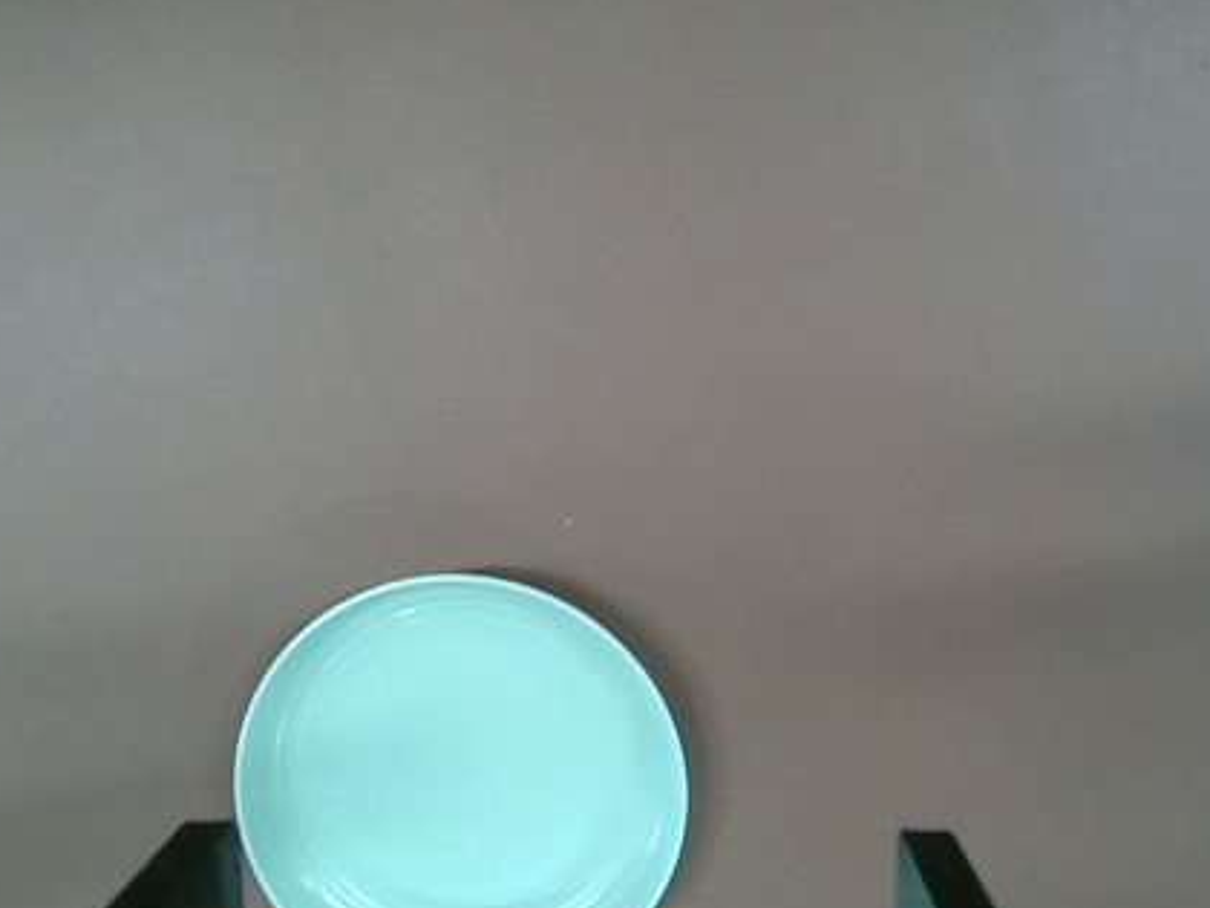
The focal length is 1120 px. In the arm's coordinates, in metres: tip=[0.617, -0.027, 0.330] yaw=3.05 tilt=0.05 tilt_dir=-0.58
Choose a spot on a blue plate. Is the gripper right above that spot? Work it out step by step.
Blue plate: pixel (462, 791)
Where the gripper would land: (653, 514)
Offset right in the image ~ -0.089 m
Offset up in the image ~ -0.128 m
Image right, in the arm's axes = (cos(yaw), sin(yaw)) = (cos(3.05), sin(3.05)) = (-0.996, 0.091)
Image up, in the arm's axes = (-sin(yaw), cos(yaw)) = (-0.091, -0.996)
Move = offset right * image right + offset up * image up = -0.089 * (-0.996, 0.091) + (-0.128) * (-0.091, -0.996) = (0.100, 0.119) m
New position = tip + move = (0.617, -0.027) + (0.100, 0.119) = (0.717, 0.092) m
Distance to move = sqrt(0.100**2 + 0.119**2) = 0.155 m
Lined up (within 0.02 m)? 0.155 >= 0.02, so no
